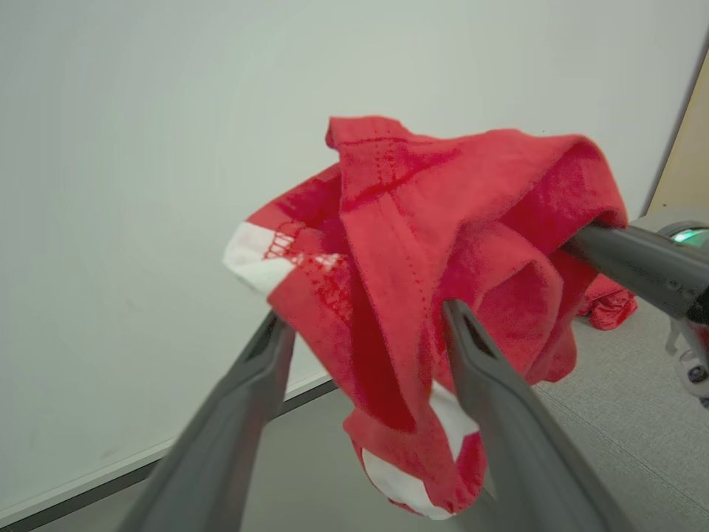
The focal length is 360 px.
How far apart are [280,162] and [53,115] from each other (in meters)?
0.29

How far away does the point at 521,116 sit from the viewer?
34.12 inches

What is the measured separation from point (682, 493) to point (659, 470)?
2.8cm

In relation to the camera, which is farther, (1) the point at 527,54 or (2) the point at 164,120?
(1) the point at 527,54

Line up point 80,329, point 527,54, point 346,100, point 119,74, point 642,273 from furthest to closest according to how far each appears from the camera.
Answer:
point 527,54, point 346,100, point 80,329, point 119,74, point 642,273

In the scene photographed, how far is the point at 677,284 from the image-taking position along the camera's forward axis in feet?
0.47

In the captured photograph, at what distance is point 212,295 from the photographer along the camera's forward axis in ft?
2.05

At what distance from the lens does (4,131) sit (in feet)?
1.34

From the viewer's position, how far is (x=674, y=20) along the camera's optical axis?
40.87 inches

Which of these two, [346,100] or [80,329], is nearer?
[80,329]

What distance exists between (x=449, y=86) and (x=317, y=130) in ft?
0.98

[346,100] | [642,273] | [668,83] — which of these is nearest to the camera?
[642,273]

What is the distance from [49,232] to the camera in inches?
18.43

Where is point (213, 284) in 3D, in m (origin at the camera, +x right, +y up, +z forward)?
(-0.240, -0.032, 0.620)

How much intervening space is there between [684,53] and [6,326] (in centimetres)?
174.8

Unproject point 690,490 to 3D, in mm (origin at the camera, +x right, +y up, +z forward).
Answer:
(359, -240, 349)

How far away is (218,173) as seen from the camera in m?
0.56

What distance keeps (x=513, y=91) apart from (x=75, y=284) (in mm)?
920

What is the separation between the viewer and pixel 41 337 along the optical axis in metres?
0.51

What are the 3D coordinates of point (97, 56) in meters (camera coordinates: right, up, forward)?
(-0.305, 0.249, 0.429)

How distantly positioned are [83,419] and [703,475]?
2.821ft

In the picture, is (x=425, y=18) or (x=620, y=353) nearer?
(x=620, y=353)

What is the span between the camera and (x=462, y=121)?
77.7 cm
